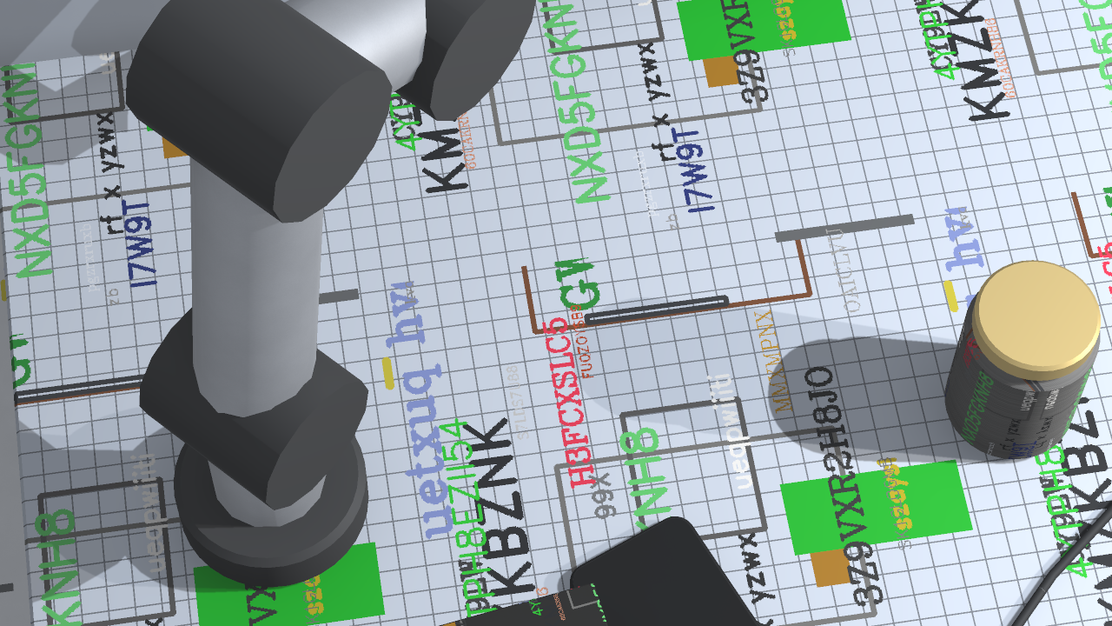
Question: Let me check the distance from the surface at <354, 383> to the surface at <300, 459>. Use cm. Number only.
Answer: 5

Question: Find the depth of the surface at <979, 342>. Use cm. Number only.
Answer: 151

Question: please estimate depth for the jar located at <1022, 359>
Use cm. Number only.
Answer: 149

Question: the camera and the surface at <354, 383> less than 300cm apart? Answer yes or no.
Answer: yes

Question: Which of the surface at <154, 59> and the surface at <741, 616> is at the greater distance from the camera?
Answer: surface at <741, 616>

